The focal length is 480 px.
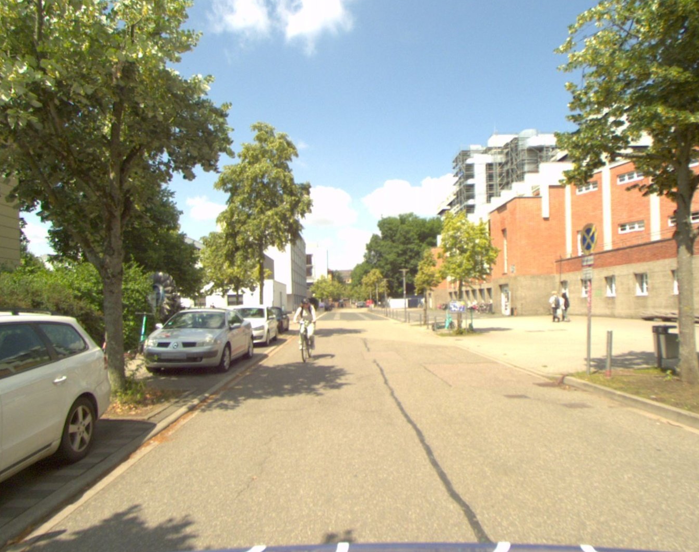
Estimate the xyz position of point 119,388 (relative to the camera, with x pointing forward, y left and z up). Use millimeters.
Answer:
(6903, 3401, -1679)

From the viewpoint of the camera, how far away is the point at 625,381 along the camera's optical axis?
961 cm

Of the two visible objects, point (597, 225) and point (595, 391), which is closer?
point (595, 391)

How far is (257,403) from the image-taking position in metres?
7.83

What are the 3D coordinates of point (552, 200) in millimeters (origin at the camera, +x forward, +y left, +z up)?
(36338, -15304, 5571)

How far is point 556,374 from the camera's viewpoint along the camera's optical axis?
1074 centimetres

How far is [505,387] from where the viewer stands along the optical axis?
31.0 ft

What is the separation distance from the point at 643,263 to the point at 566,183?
21.1 meters

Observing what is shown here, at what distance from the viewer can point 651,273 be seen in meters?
25.1

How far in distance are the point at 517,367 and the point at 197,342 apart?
309 inches

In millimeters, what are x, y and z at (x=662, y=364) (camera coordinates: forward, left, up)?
(9118, -6035, -1714)

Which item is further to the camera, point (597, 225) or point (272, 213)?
point (597, 225)

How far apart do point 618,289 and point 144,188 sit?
2756cm

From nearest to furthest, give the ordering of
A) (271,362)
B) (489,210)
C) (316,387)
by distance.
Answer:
(316,387)
(271,362)
(489,210)

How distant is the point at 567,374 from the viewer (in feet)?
35.0

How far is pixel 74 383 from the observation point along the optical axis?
15.0ft

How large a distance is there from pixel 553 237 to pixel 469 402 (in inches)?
1241

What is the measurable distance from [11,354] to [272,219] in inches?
594

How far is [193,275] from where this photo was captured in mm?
28153

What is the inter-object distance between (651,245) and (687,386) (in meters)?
21.0

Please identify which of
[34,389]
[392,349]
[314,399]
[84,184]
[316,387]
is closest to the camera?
[34,389]

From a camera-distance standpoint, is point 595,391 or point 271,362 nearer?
point 595,391

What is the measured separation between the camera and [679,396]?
7250 millimetres
